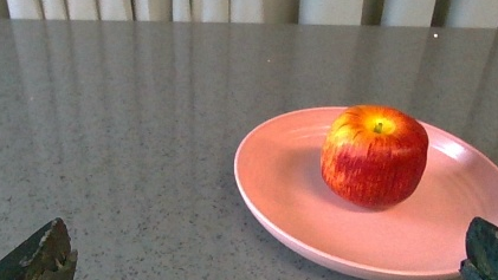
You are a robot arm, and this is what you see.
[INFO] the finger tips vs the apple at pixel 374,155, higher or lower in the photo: Lower
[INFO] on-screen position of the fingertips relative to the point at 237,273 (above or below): Above
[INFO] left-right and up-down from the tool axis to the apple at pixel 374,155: Right by 9.2 cm / down by 9.8 cm
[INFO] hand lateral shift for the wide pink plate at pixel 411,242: Right by 12.0 cm
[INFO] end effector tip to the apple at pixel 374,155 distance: 22.0 cm
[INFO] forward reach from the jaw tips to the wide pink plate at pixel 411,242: 15.3 cm
